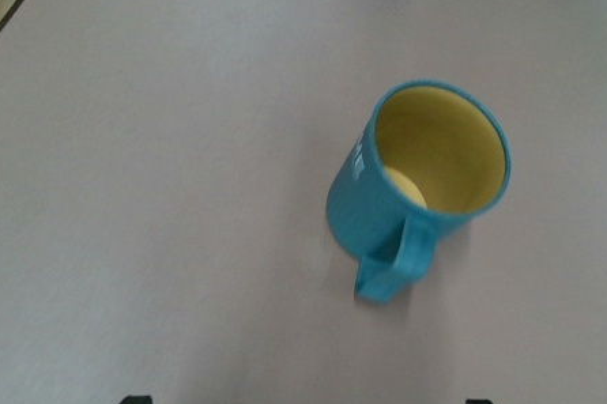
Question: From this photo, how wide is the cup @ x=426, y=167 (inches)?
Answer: About 2.5 in.

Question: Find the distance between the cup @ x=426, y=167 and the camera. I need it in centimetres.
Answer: About 32.8 cm.

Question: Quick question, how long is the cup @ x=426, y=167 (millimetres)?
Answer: About 115 mm.

